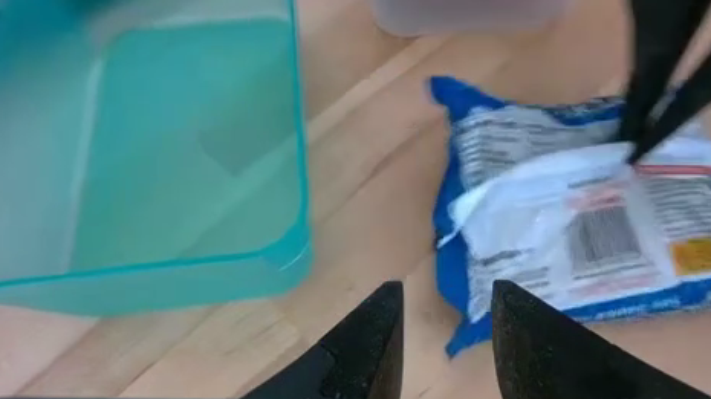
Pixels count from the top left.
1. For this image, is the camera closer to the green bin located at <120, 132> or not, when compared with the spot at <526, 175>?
No
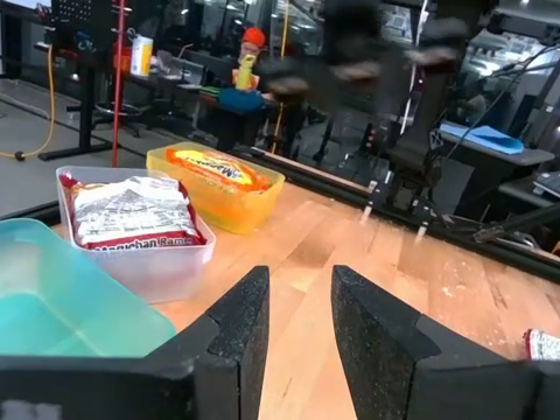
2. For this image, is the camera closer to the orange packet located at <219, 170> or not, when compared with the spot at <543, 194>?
Yes
